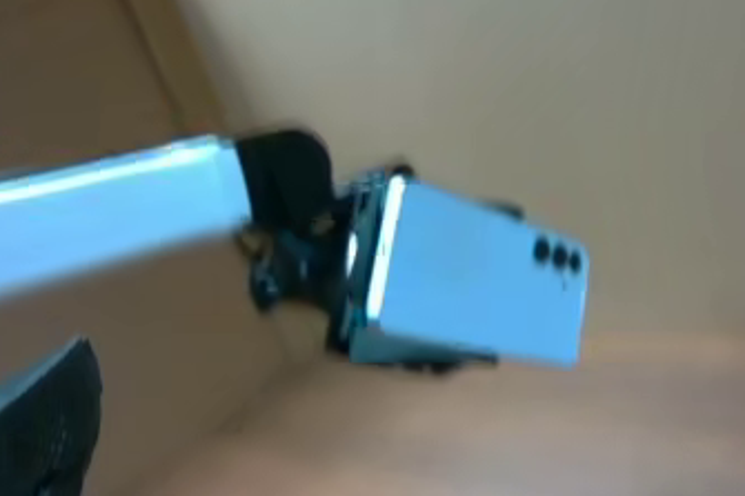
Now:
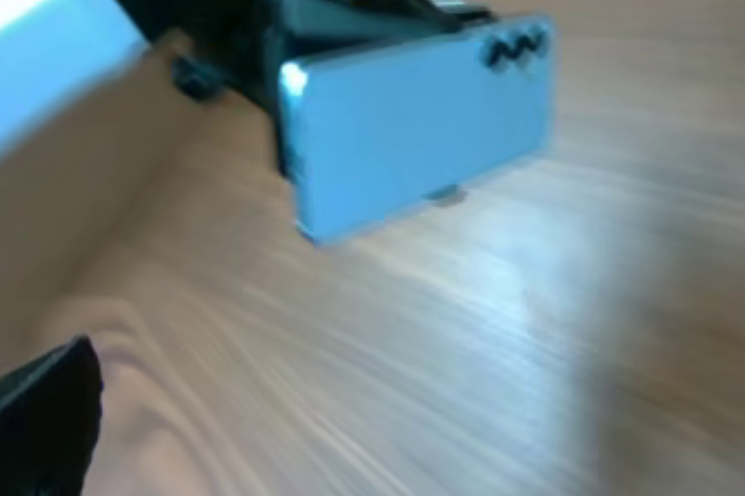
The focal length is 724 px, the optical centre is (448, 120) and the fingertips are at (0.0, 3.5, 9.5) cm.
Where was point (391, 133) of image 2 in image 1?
[452, 264]
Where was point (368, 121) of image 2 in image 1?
[438, 243]
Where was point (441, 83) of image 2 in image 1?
[499, 251]
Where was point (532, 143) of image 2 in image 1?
[566, 349]
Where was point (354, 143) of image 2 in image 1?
[425, 255]
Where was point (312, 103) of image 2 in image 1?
[405, 203]
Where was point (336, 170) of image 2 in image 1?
[407, 269]
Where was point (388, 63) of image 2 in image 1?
[463, 207]
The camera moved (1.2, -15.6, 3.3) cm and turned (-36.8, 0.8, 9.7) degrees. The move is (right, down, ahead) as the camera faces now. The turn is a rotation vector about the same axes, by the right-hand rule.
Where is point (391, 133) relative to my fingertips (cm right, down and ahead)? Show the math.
Match in image 1: (452, 264)
Lens distortion: small
Corrected for the turn = (452, 264) rotated by (36.8, -0.8, -9.7) degrees = (425, -226)
Shift in y = -226 - 133 = -359 px
Pixels from centre = -226 - 120 = -346 px
Depth = (focal length * move down - pixels from centre * move ahead) / shift = (724 * (-15.6) - (-346) * 3.3) / (-359) = (-11294.4 - (-1141.8)) / (-359) = -10152.6 / (-359) = 28.3 cm
Right of the camera = (x - centre x) * depth / focal length = (391 - 448) * 28.3 / 724 = -2.2 cm
Down from the camera = (y - centre y) * depth / focal length = (133 - 120) * 28.3 / 724 = 0.5 cm
From the fingertips = (right, down, depth) - fingertips = (-2.2, 0.5, 28.3) - (0.0, 3.5, 9.5) = (-2.2, -3.0, 18.8) cm
Between the fingers? no
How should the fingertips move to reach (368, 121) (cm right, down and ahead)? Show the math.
Match in image 1: (438, 243)
Lens distortion: small
Corrected for the turn = (438, 243) rotated by (36.8, -0.8, -9.7) degrees = (405, -248)
Shift in y = -248 - 121 = -369 px
Pixels from centre = -248 - 120 = -368 px
Depth = (focal length * move down - pixels from centre * move ahead) / shift = (724 * (-15.6) - (-368) * 3.3) / (-369) = (-11294.4 - (-1214.4)) / (-369) = -10080 / (-369) = 27.3 cm
Right of the camera = (x - centre x) * depth / focal length = (368 - 448) * 27.3 / 724 = -3.0 cm
Down from the camera = (y - centre y) * depth / focal length = (121 - 120) * 27.3 / 724 = 0.0 cm
From the fingertips = (right, down, depth) - fingertips = (-3.0, 0.0, 27.3) - (0.0, 3.5, 9.5) = (-3.0, -3.5, 17.8) cm
Between the fingers? no
